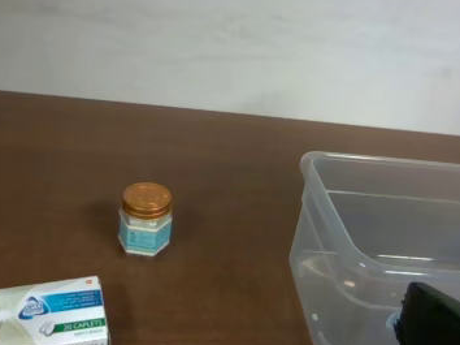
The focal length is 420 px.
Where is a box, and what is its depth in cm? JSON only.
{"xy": [50, 314], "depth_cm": 26.1}
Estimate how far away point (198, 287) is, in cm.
33.3
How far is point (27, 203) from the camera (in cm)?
39.8
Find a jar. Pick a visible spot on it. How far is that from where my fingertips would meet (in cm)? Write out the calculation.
Where the fingertips would meet: pixel (196, 308), depth ~ 9.5 cm
Jar: pixel (144, 211), depth ~ 33.1 cm
Ahead = object depth - fingertip depth = 33.1 - 9.5 = 23.6 cm
Right of the fingertips ~ -4.3 cm
Down from the fingertips ~ 0.8 cm
Straight-line distance = sqrt(ahead**2 + right**2 + down**2) = sqrt(23.6**2 + (-4.3)**2 + 0.8**2) = 24.0 cm
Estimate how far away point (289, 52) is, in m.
0.604
